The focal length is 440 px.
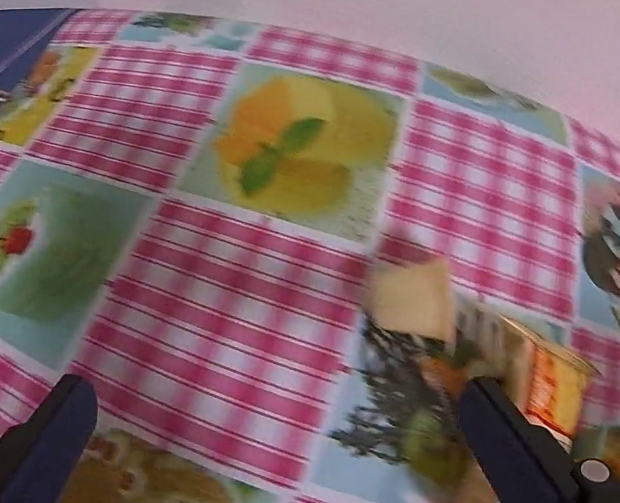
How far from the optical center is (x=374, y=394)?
187mm

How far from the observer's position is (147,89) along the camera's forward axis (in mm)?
275

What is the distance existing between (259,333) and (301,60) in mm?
192

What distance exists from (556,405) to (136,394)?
18.6 centimetres

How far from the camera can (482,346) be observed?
201mm

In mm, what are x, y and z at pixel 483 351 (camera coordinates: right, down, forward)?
(87, 49, 200)

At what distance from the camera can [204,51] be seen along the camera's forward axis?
288mm

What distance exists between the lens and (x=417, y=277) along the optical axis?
183mm

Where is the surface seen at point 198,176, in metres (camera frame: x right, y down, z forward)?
(-0.064, -0.044, 0.242)

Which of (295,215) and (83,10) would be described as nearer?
(295,215)

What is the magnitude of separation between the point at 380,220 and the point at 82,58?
27.1 cm

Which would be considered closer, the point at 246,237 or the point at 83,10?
the point at 246,237

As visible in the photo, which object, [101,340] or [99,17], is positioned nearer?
[101,340]

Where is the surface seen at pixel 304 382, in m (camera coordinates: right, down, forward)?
(-0.002, 0.058, 0.188)

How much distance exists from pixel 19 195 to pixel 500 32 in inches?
13.38

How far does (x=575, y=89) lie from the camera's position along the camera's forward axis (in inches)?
10.30

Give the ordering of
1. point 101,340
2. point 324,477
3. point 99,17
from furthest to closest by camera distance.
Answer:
1. point 99,17
2. point 101,340
3. point 324,477

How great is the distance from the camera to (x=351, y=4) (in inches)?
10.87

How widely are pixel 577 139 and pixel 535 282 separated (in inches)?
5.06

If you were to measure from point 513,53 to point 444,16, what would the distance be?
0.184ft

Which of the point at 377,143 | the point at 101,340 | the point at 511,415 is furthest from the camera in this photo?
the point at 377,143

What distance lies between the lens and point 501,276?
0.721 ft

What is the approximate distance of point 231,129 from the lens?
0.843 ft
